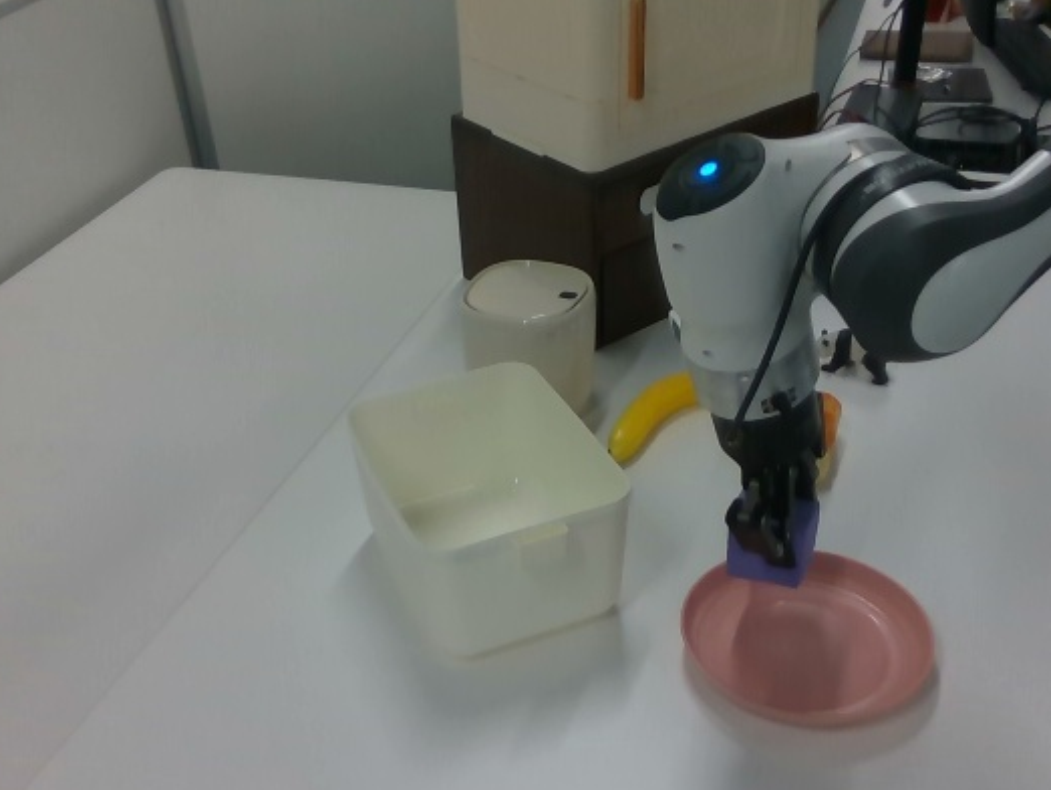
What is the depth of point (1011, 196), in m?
0.690
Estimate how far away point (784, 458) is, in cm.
87.0
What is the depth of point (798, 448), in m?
0.868
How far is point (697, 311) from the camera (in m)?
0.778
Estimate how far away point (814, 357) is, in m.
0.830
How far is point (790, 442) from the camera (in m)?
0.861
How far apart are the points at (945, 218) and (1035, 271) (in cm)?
7.2
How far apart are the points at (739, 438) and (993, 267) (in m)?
0.224
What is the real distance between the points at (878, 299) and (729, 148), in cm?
13.1
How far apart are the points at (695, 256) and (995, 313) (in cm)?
17.5
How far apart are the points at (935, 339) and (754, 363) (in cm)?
12.6
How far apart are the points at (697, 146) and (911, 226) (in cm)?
14.3
